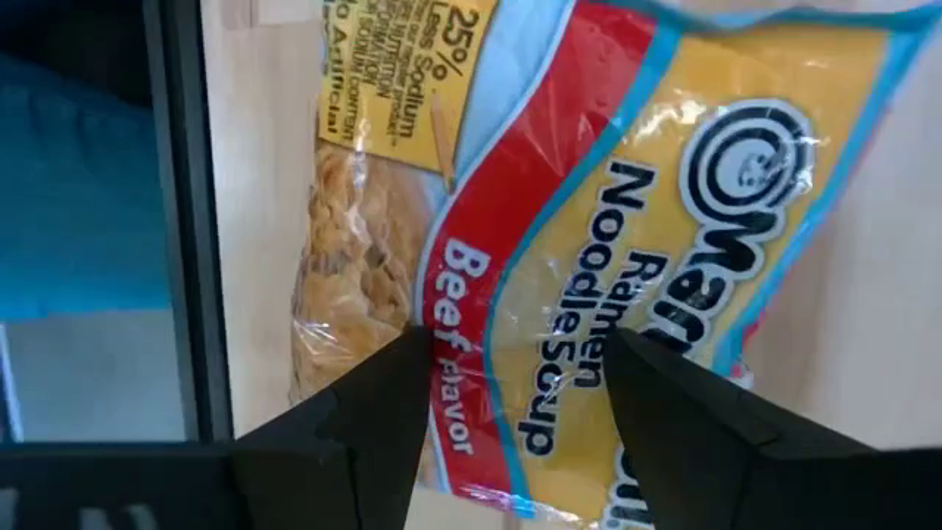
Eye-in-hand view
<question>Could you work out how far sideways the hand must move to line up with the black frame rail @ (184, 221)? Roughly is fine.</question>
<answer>11 centimetres left</answer>
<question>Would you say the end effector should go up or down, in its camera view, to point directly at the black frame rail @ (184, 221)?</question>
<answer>up</answer>
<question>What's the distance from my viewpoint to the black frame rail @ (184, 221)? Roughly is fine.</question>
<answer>17 centimetres</answer>
